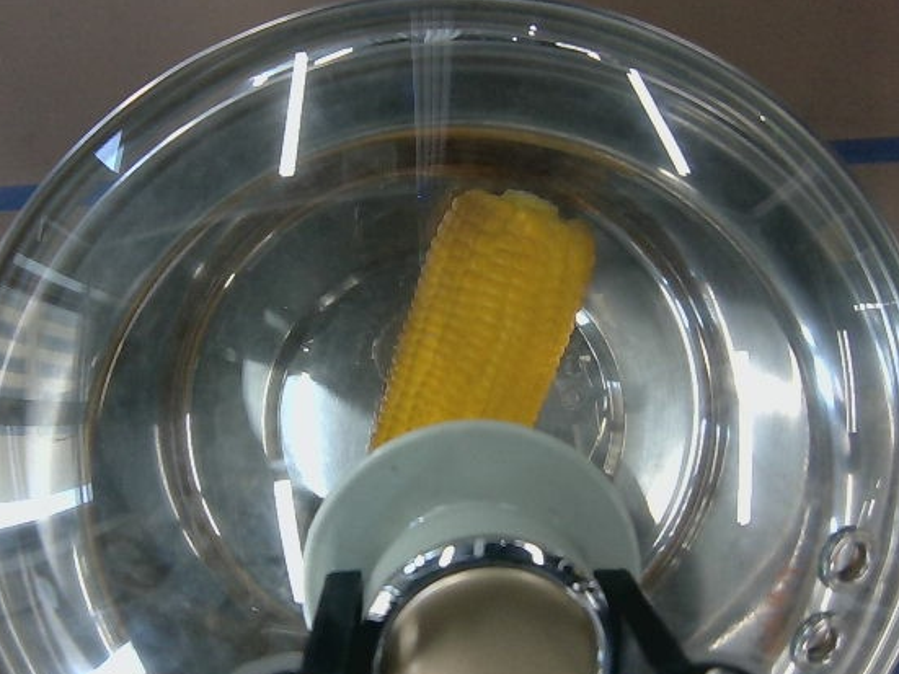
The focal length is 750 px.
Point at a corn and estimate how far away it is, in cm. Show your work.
Location: (491, 325)
Edges: (409, 307), (561, 358)
Apparent size = sqrt((561 - 409)^2 + (358 - 307)^2) = 160 px
Actual size: about 4.9 cm
Depth = focal length * actual size / apparent size = 750 * 4.9 / 160 = 23.0 cm
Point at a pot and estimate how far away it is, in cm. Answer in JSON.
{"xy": [141, 350], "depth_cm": 21.2}
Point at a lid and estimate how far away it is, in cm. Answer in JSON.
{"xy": [190, 268], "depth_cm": 20.7}
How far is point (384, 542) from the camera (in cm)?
14.9
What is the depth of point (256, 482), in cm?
27.6
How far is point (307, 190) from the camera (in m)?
0.208
